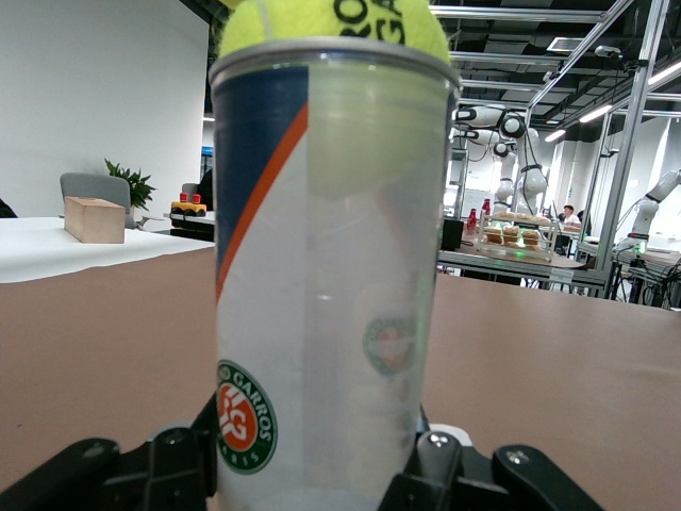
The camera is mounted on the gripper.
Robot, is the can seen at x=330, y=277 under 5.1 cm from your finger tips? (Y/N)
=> N
